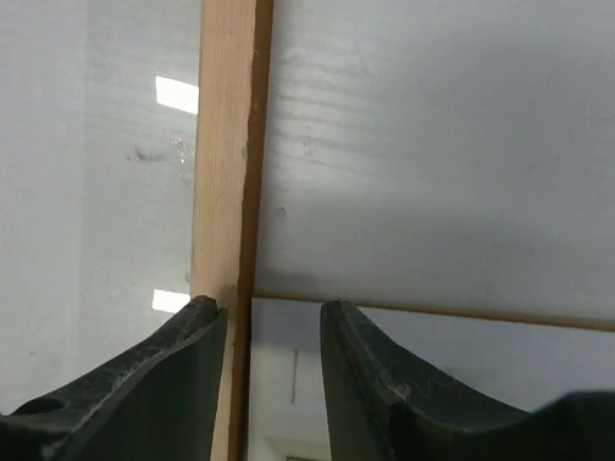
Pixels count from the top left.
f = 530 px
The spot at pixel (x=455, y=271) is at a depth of 0.16 meters.
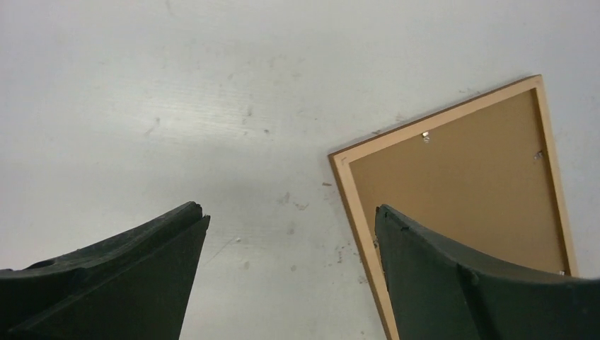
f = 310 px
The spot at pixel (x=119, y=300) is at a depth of 0.08 meters.
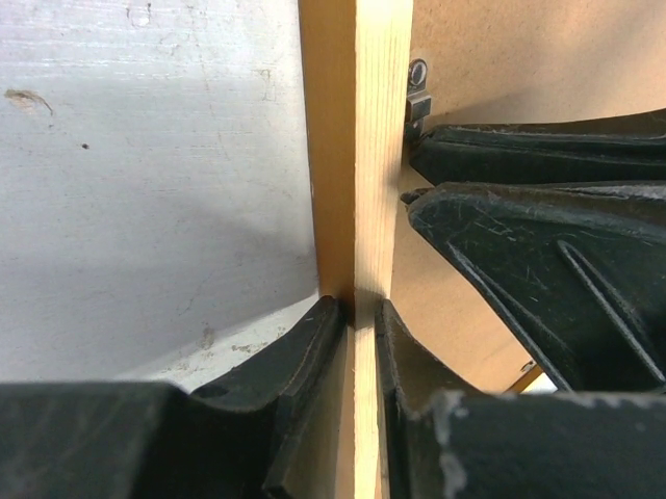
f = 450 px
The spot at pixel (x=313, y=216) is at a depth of 0.14 meters.
